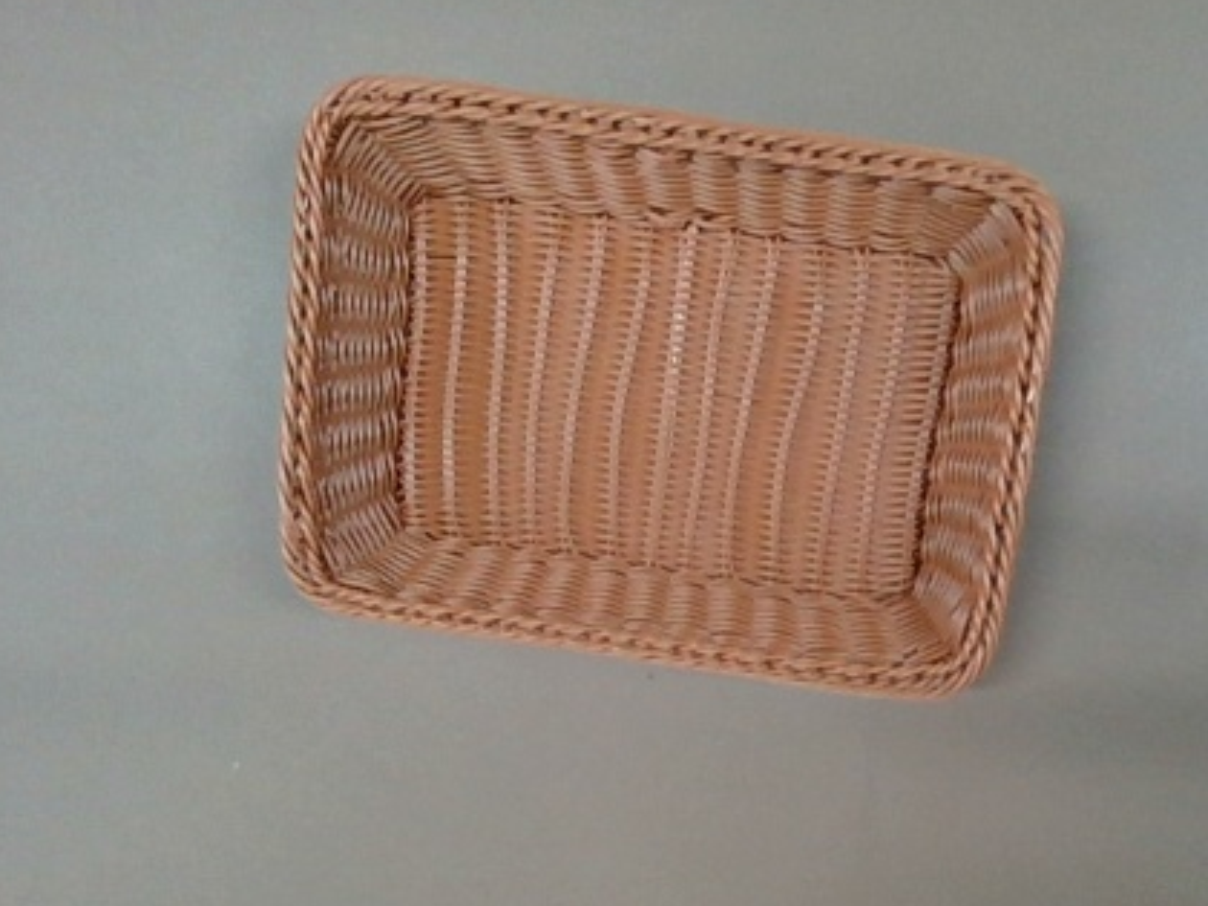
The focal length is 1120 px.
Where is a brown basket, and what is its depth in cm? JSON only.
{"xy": [674, 389], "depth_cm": 56.2}
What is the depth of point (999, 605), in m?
0.520
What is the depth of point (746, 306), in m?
0.553
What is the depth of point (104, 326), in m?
0.567
